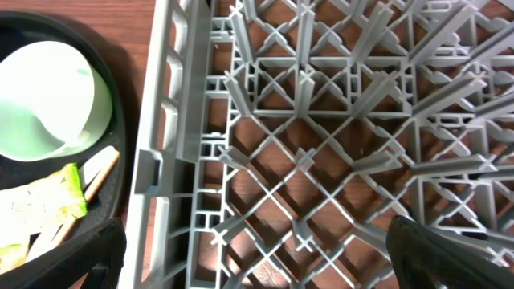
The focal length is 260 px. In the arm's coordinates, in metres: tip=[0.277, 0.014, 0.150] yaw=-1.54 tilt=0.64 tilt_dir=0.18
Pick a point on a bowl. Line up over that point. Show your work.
Bowl: at (48, 99)
Where the gripper would land: (274, 213)
Error right in the image ~ -0.247 m
Error up in the image ~ 0.119 m
Image right, in the arm's axes = (cos(yaw), sin(yaw)) = (cos(-1.54), sin(-1.54)) = (0.031, -1.000)
Image up, in the arm's axes = (-sin(yaw), cos(yaw)) = (1.000, 0.031)
Move = error right * image right + error up * image up = -0.247 * (0.031, -1.000) + 0.119 * (1.000, 0.031) = (0.111, 0.251) m
Goal = tip + move = (0.277, 0.014) + (0.111, 0.251) = (0.388, 0.265) m
Distance to move = sqrt(0.111**2 + 0.251**2) = 0.274 m
Lined up already (within 0.02 m)? 0.274 >= 0.02, so no
